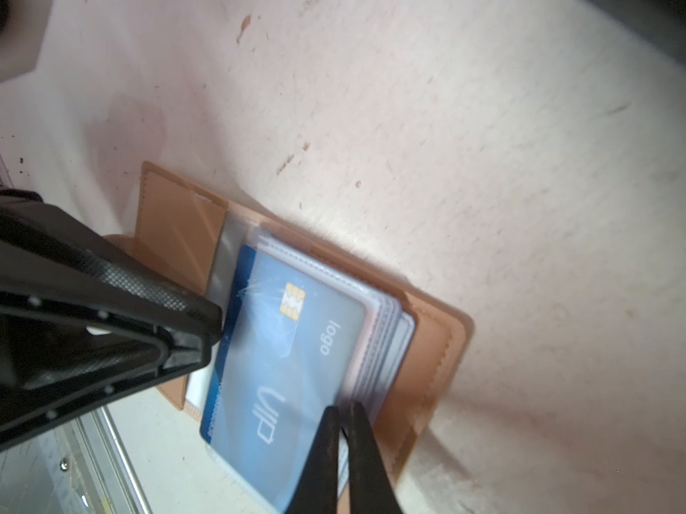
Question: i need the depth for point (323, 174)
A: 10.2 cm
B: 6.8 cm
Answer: A

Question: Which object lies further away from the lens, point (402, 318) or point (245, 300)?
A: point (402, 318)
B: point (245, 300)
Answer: B

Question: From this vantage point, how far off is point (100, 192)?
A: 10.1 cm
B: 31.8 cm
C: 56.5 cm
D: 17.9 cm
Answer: D

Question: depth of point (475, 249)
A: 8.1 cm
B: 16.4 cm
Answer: A

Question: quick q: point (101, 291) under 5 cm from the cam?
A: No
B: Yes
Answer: A

